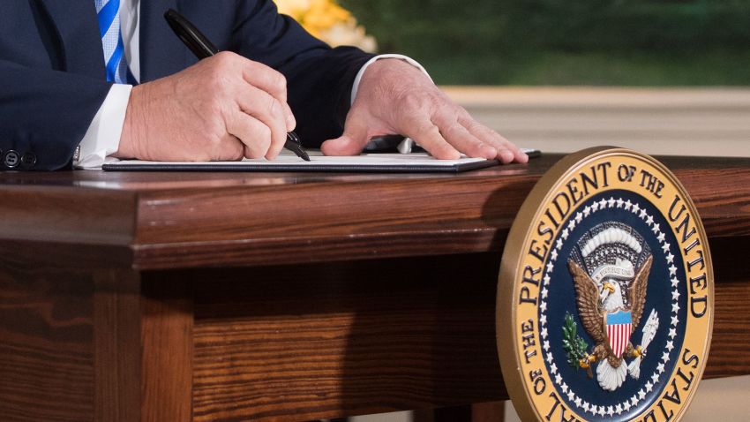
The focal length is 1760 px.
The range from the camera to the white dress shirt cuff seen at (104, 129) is 131.5 centimeters.
